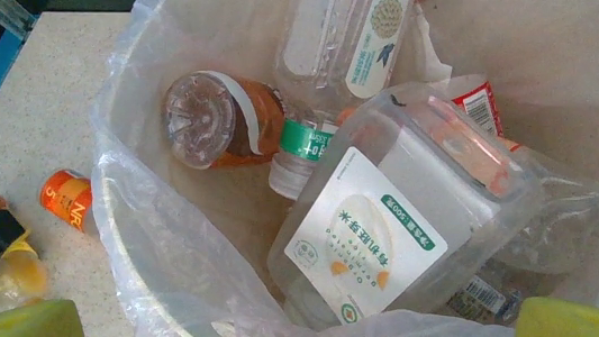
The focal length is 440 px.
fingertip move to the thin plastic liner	right: 0.140 m, up: 0.036 m and forward: 0.187 m
